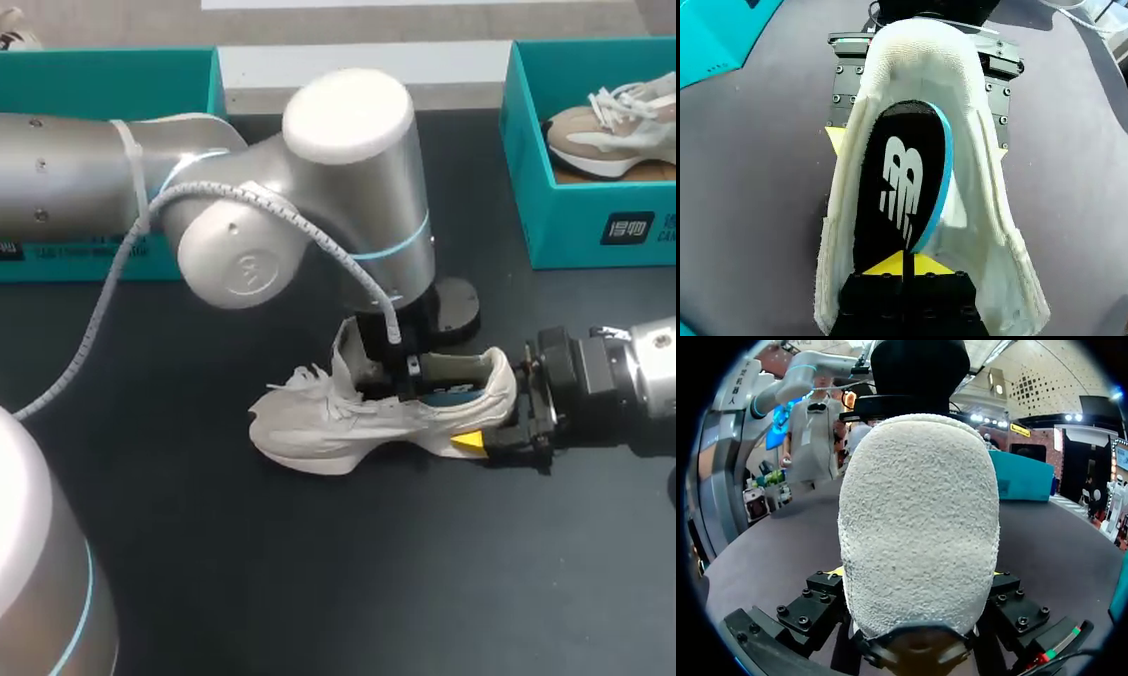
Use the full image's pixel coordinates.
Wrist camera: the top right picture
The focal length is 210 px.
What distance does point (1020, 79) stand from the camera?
193mm

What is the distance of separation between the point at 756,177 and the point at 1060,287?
0.329 m

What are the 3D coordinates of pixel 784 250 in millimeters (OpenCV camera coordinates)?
(-107, 73, 157)

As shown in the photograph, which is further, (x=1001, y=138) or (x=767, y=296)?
(x=767, y=296)

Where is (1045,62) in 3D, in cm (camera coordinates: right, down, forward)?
(17.9, -13.6, 20.0)

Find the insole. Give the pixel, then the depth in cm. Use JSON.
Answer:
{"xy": [903, 177], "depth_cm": 10.5}

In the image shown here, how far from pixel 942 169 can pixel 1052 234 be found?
0.504 ft

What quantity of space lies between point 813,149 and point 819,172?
22 millimetres

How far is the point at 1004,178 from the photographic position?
0.172 metres

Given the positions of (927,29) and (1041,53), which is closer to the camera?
(927,29)

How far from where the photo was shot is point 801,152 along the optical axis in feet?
0.573

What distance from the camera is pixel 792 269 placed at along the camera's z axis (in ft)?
0.506

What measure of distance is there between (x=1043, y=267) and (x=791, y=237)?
0.236 meters

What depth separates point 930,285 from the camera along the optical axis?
0.078 metres

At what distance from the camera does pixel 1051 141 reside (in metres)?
0.179

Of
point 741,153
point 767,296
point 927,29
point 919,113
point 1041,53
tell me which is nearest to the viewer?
point 927,29

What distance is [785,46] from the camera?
201 millimetres

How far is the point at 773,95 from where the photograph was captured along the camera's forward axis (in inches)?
7.36
